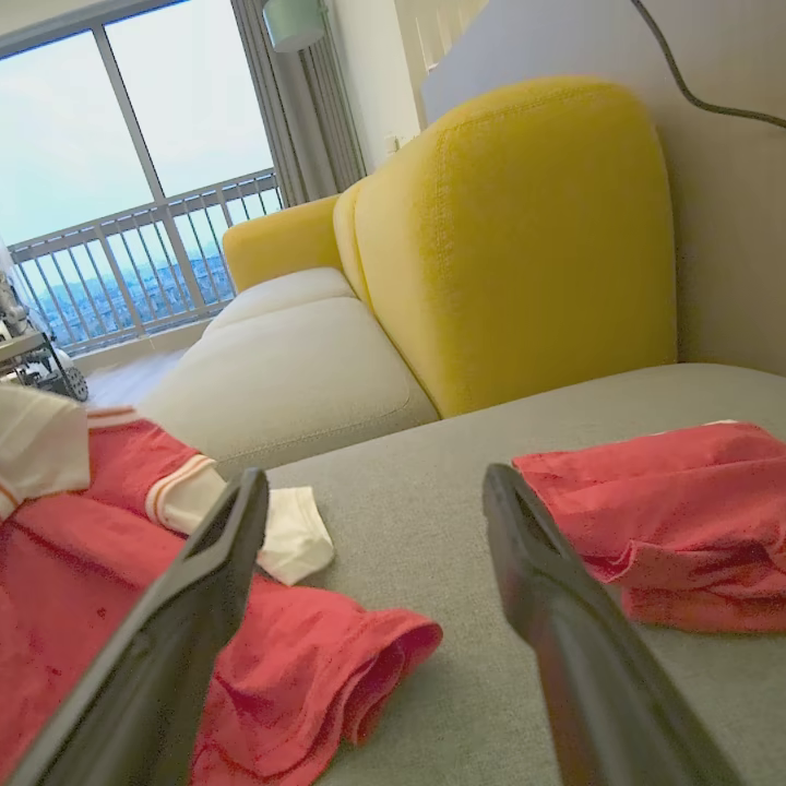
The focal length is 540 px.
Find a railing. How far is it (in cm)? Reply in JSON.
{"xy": [127, 276], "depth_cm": 382.0}
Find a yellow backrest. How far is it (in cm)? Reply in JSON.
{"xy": [514, 211], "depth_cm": 61.3}
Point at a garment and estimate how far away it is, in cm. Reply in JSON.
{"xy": [742, 544], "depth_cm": 24.2}
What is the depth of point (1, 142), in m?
3.463
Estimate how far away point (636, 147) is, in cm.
59.2
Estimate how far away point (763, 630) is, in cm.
23.6
